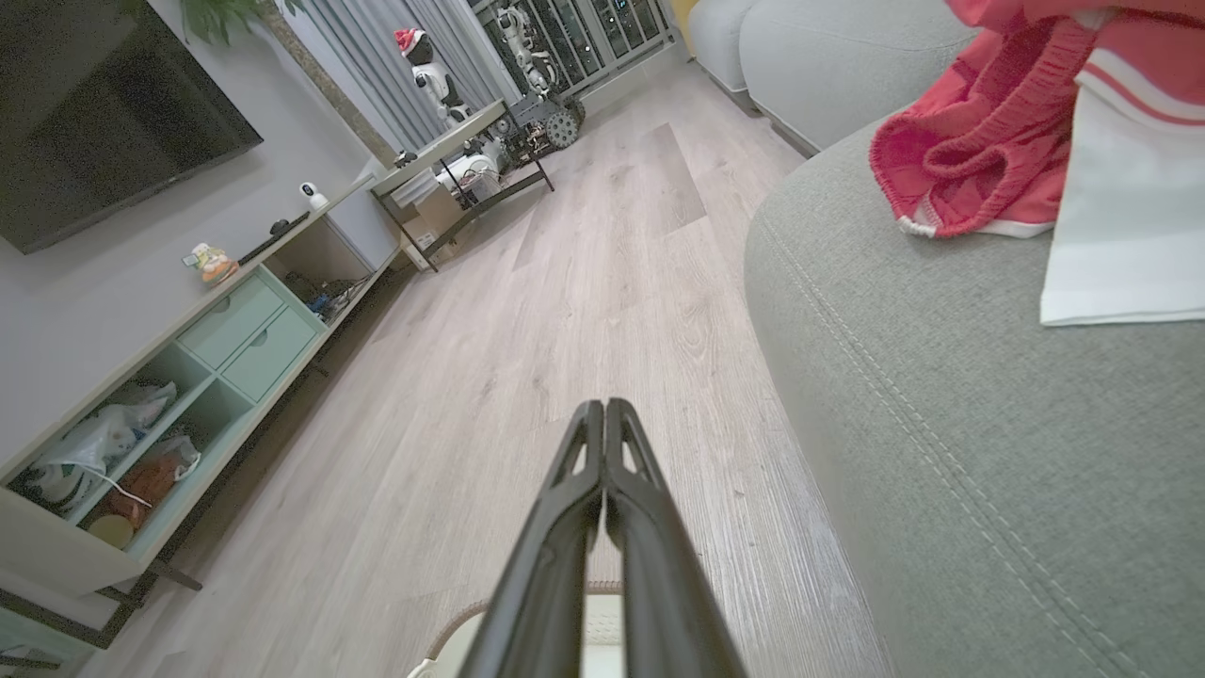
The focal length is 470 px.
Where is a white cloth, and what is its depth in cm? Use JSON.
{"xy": [1127, 250], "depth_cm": 18.4}
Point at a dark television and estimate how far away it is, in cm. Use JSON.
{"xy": [119, 119], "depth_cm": 160.3}
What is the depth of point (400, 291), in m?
2.367
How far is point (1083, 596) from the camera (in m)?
0.149
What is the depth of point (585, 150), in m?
2.627
